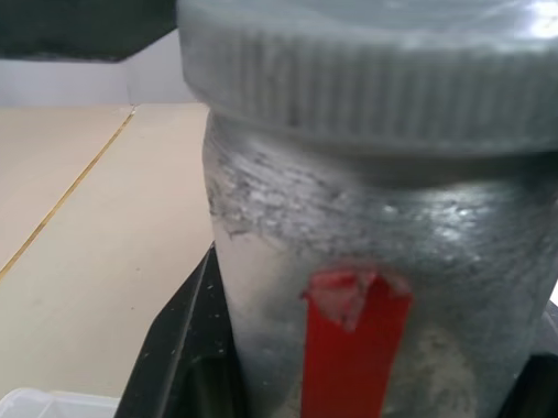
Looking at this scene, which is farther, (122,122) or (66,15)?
(122,122)

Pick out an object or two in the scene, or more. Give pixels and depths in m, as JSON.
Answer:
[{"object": "jar", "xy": [390, 272], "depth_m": 0.055}]

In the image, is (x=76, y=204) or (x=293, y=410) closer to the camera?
(x=293, y=410)

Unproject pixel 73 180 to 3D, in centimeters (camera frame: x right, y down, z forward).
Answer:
(-19.5, -2.7, 42.0)

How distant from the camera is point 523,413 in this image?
62mm

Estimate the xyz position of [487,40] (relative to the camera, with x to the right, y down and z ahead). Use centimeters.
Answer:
(2.2, -1.8, 4.4)

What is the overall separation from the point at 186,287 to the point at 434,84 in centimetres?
4.9

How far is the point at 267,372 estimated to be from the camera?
0.199ft

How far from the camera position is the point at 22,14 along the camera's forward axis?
2.48 inches

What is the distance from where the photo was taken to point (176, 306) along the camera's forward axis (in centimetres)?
6.9

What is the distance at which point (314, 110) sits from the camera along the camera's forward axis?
5.0cm

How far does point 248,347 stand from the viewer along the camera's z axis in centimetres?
6.1

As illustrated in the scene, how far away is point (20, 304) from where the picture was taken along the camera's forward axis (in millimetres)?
289

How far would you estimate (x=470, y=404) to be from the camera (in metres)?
0.059

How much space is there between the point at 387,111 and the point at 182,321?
0.043 m
